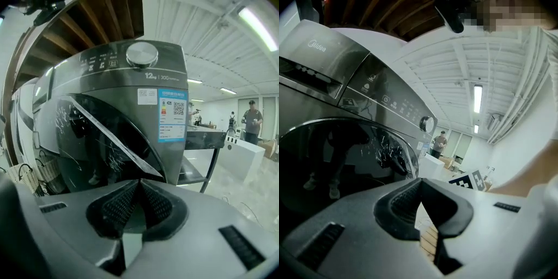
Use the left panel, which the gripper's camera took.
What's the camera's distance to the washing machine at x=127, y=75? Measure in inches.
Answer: 5.7 inches.
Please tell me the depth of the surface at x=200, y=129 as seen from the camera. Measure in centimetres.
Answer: 56.2 centimetres.
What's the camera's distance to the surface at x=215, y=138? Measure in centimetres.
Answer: 52.8 centimetres.
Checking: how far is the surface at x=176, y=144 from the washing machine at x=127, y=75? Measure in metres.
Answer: 0.183 metres.
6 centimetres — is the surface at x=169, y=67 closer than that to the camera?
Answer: No.
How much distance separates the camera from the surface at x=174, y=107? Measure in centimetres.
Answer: 15.9 centimetres.
